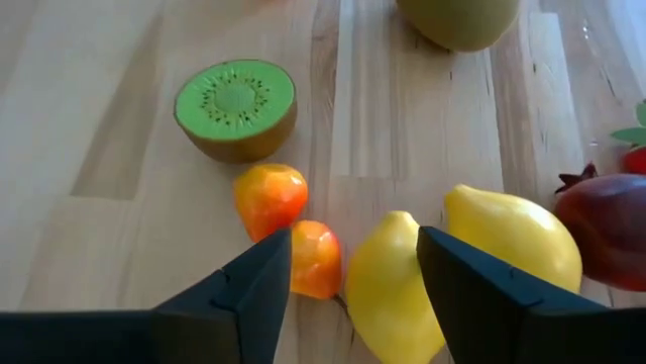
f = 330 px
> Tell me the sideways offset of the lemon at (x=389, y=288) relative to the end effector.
0.01 meters right
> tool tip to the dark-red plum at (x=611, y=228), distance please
About 0.10 meters
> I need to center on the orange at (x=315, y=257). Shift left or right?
Left
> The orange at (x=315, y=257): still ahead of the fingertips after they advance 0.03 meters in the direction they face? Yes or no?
No
